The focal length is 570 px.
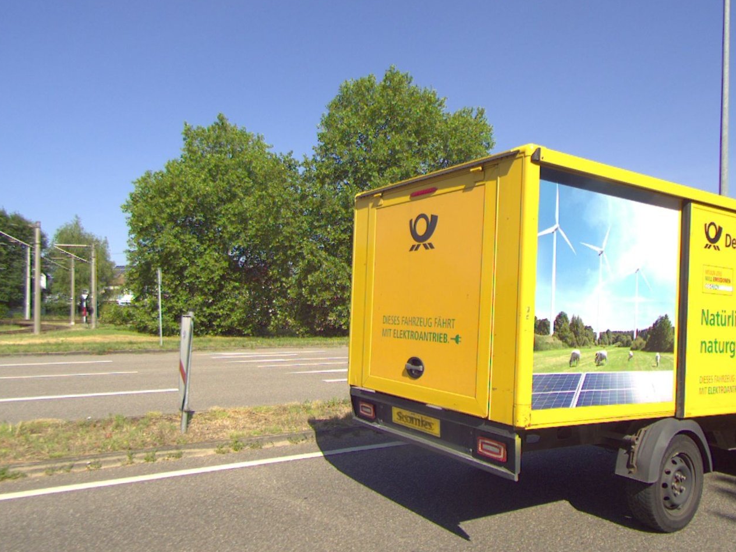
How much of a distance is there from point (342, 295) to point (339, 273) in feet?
0.32

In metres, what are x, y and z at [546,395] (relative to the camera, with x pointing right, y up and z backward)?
(1.00, -0.65, -3.25)

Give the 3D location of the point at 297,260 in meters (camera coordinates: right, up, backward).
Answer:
(-0.36, 0.08, -2.94)

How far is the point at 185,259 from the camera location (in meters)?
47.8

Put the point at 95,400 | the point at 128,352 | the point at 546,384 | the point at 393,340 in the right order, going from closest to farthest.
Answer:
the point at 393,340 < the point at 546,384 < the point at 95,400 < the point at 128,352

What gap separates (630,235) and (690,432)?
6.37ft

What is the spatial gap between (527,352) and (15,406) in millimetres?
7469

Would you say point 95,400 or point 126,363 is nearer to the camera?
point 95,400

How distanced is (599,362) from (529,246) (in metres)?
0.84

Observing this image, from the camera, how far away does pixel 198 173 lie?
4376 centimetres

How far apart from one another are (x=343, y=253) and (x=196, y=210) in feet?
136

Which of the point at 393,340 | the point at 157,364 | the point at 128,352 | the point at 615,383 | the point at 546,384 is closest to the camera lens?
the point at 393,340

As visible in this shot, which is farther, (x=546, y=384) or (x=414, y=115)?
(x=546, y=384)

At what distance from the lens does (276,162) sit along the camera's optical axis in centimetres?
317

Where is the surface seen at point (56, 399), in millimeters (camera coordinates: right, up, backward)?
(-4675, -1779, -8336)

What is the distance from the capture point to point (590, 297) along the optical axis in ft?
11.1

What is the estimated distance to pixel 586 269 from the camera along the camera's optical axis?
3.39 meters

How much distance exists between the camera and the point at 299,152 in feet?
9.75

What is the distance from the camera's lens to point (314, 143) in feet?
9.37

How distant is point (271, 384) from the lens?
3058mm

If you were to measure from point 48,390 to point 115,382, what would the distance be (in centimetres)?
144

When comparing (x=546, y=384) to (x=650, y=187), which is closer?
(x=546, y=384)

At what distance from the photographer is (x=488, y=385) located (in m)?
3.00
